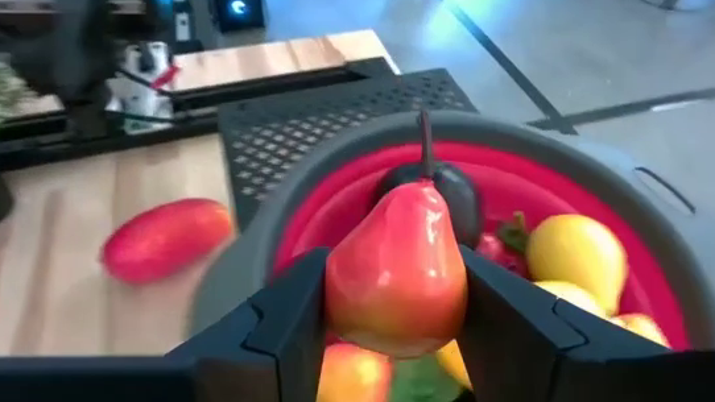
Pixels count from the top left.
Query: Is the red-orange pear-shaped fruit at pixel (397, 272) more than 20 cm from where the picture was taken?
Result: no
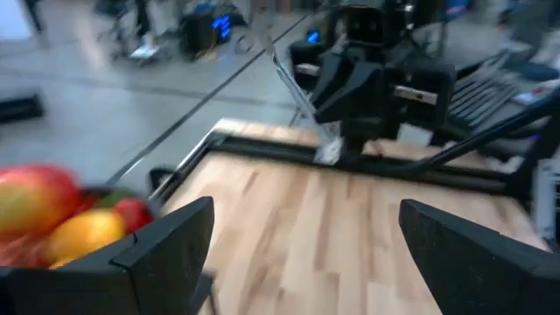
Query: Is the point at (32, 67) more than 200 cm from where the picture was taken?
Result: yes
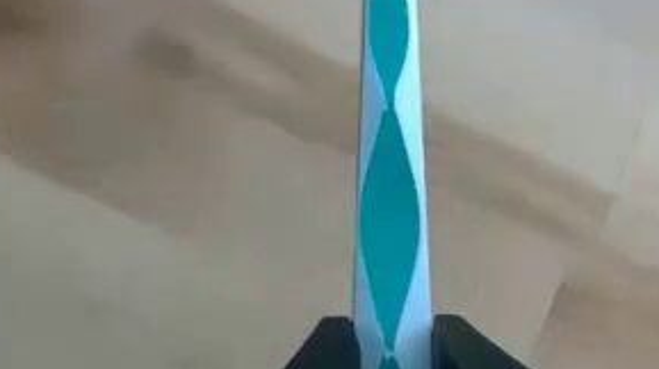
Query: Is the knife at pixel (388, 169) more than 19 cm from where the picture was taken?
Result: no
